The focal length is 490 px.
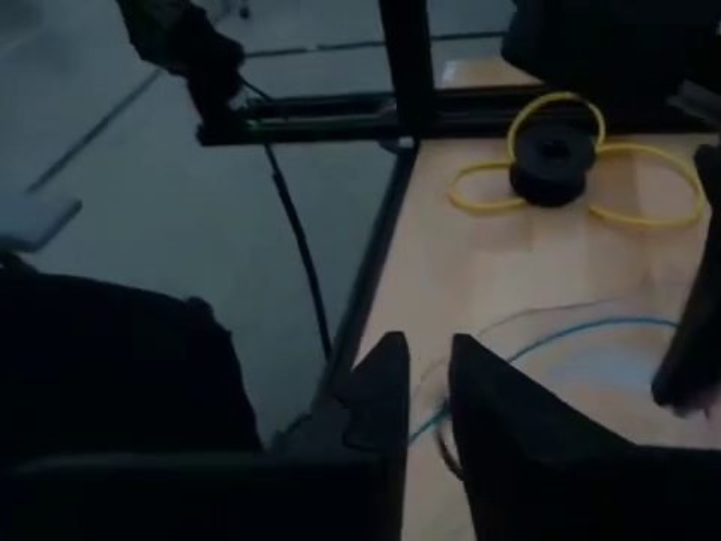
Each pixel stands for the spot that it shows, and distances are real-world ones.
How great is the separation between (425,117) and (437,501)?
377 millimetres

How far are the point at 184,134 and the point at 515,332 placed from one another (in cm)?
219.6

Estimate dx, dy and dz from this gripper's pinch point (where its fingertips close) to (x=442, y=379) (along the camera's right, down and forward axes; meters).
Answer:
(0.042, 0.055, 0.219)

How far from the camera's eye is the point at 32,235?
58.4 centimetres

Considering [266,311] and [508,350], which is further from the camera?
[266,311]

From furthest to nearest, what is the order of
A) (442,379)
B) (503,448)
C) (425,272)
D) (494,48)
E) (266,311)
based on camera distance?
(494,48) → (266,311) → (425,272) → (442,379) → (503,448)

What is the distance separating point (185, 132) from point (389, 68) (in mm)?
1988

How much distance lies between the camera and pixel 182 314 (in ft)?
1.806

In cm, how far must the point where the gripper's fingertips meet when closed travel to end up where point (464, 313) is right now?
26.1

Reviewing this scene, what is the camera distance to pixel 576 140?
40.9 cm

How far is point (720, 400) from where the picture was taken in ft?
0.465

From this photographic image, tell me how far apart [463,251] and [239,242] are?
1319 millimetres

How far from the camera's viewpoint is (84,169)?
2194mm

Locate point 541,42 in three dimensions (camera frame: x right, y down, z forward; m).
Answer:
(0.041, -0.052, 0.110)

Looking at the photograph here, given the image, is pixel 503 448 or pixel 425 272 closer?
pixel 503 448

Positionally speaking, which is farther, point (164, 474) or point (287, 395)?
point (287, 395)

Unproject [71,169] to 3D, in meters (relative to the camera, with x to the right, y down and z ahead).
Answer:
(-1.298, -0.456, 2.220)

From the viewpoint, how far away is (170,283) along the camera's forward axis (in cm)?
155.8

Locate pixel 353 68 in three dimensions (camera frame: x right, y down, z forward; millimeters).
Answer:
(-30, -961, 2322)

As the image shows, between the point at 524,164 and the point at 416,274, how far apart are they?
0.131m

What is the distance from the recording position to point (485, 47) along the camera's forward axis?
7.256ft

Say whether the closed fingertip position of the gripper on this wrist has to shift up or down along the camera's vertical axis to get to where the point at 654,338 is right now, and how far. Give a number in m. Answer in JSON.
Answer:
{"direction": "down", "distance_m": 0.026}

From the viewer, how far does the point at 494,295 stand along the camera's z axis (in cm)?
36.6

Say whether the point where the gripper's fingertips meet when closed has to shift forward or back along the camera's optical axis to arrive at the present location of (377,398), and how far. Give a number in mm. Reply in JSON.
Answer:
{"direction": "back", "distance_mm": 36}

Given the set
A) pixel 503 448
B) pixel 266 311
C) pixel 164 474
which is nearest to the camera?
pixel 164 474

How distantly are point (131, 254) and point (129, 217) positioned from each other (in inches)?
8.95

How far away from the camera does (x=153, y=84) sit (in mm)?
2710
